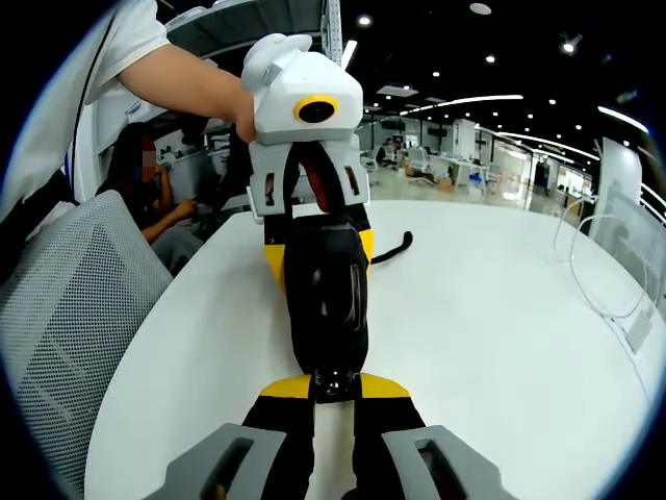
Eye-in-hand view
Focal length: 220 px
**Question:** Report the depth value at the surface at (x=202, y=388). No need to be exact.
**Answer:** around 0.12 m

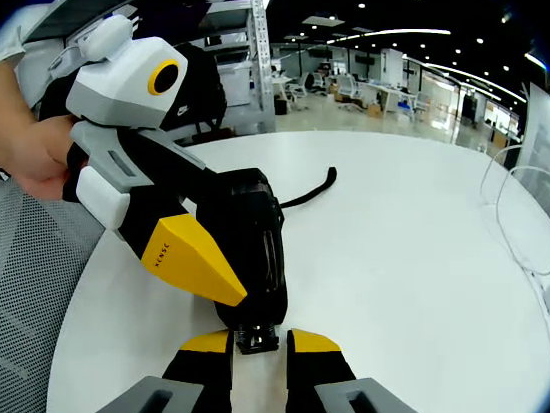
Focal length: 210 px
**Question:** Report the depth value at the surface at (x=256, y=378). No need to be exact.
**Answer:** around 0.10 m

